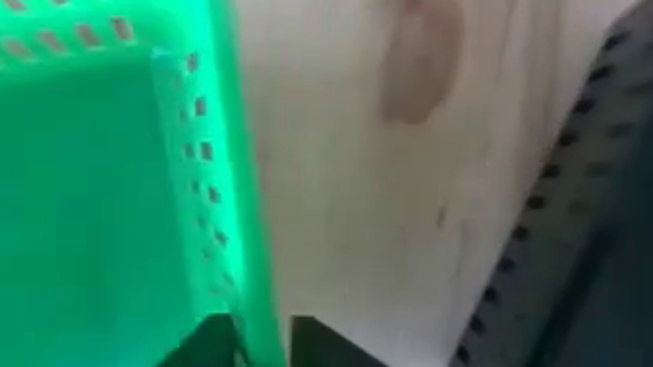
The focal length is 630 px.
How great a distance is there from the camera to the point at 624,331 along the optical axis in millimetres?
153

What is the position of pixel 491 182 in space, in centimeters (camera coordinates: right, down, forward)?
(3.6, 0.0, 14.7)

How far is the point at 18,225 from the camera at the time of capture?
128mm

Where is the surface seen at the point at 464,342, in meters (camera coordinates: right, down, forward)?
(0.030, 0.035, 0.142)

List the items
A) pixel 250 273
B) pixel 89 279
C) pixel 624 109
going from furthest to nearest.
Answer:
pixel 89 279
pixel 624 109
pixel 250 273

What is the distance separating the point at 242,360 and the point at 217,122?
35mm

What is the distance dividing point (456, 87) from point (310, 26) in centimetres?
3.5

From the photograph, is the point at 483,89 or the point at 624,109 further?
the point at 483,89

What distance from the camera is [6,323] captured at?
13.0cm

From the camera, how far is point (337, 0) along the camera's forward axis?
0.140m

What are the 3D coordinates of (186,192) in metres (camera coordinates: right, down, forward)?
(-0.029, 0.002, 0.127)

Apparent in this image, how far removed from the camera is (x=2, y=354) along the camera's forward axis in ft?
0.426

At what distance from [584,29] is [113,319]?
0.120 m

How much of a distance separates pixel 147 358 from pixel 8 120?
0.198 feet

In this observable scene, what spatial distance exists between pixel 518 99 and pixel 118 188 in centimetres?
8.9

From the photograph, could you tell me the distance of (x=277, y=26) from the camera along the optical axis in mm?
138

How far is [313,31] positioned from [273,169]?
0.100 feet

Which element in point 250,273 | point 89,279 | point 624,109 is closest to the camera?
point 250,273

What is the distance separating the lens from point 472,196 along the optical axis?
14.7cm

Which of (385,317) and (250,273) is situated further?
(385,317)

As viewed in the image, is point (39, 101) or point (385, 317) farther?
point (385, 317)

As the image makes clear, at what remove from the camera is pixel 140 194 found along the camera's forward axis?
0.432ft

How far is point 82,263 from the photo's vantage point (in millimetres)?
131
